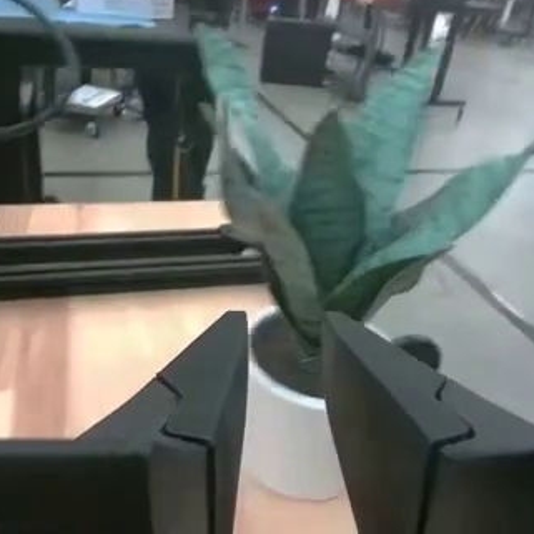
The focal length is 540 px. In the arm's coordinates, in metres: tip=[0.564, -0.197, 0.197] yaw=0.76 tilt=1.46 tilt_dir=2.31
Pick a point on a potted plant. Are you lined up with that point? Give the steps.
Potted plant: pixel (323, 252)
Where the gripper would land if lowered straight down: below the image
Gap right in the image ≈ 0.040 m
Gap up in the image ≈ 0.140 m
Image right, in the arm's axes = (cos(yaw), sin(yaw)) = (cos(0.76), sin(0.76)) = (0.725, 0.689)
Image up, in the arm's axes = (-sin(yaw), cos(yaw)) = (-0.689, 0.725)
Move = gap right · image right + gap up · image up = 0.040 · (0.725, 0.689) + 0.140 · (-0.689, 0.725) = (-0.067, 0.129) m
Goal = tip + move = (0.564, -0.197) + (-0.067, 0.129) = (0.497, -0.068) m
Distance to move = √((-0.067)² + 0.129²) = 0.145 m
Lined up (within 0.02 m)? 0.145 ≥ 0.02, so no
